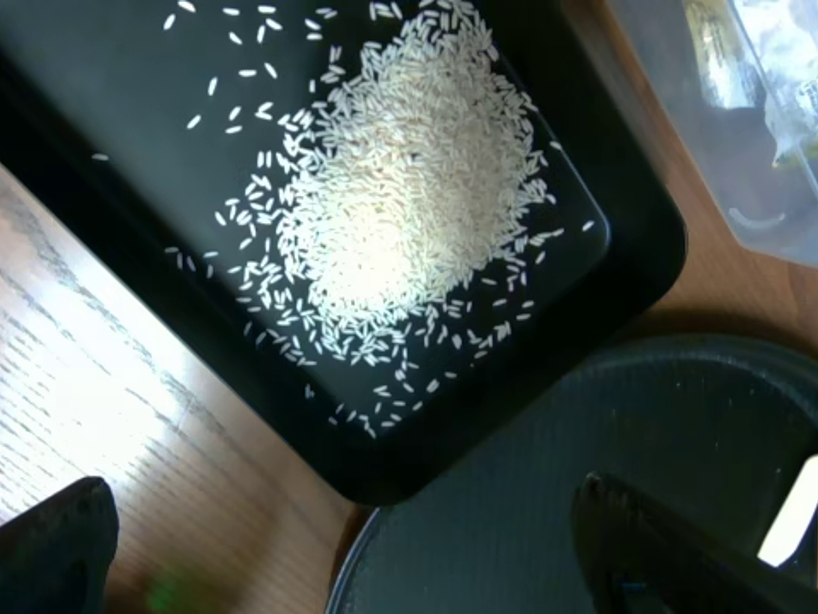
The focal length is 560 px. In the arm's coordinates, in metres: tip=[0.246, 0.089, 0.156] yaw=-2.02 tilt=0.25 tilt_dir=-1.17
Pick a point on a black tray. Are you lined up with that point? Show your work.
Black tray: pixel (60, 77)
Going straight down, the gripper lands at: (287, 284)
Offset right in the picture: about -0.087 m
Offset up in the picture: about 0.087 m
Picture right, in the arm's axes = (cos(yaw), sin(yaw)) = (cos(-2.02), sin(-2.02)) = (-0.434, -0.901)
Picture up, in the arm's axes = (-sin(yaw), cos(yaw)) = (0.901, -0.434)
Move = offset right * picture right + offset up * picture up = -0.087 * (-0.434, -0.901) + 0.087 * (0.901, -0.434) = (0.116, 0.041) m
Target = tip + move = (0.246, 0.089) + (0.116, 0.041) = (0.362, 0.130) m
Length of the move = sqrt(0.116^2 + 0.041^2) = 0.123 m
Lined up (within 0.02 m)? 0.123 >= 0.02, so no
